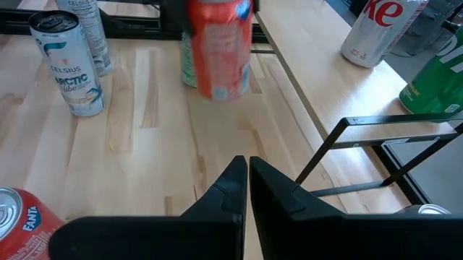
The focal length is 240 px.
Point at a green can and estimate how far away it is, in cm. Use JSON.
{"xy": [431, 94], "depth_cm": 28.1}
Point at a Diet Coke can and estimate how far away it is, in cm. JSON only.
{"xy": [388, 16], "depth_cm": 30.8}
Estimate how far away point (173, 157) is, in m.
0.38
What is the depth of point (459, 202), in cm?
145.3
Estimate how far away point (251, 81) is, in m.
0.54
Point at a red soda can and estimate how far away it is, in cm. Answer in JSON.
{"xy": [221, 17], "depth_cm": 19.9}
